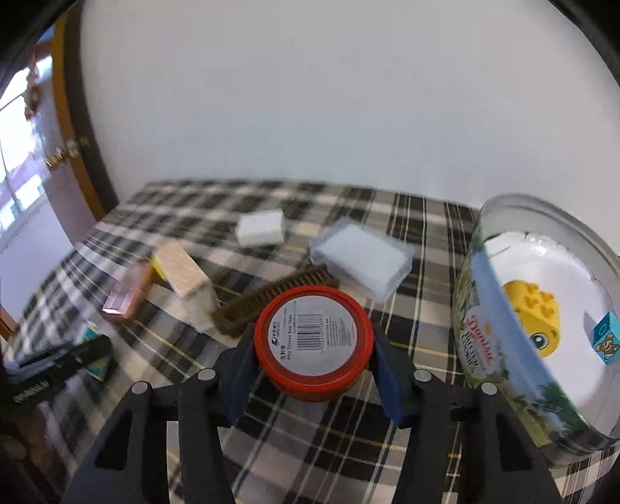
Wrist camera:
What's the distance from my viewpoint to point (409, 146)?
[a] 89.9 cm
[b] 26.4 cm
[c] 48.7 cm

b

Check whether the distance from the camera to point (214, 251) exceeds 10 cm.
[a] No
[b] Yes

b

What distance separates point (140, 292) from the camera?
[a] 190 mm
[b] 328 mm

a

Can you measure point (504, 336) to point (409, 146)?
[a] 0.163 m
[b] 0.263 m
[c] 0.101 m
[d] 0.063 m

b

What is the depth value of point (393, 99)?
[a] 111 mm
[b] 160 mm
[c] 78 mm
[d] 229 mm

d

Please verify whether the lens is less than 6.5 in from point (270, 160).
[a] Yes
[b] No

b

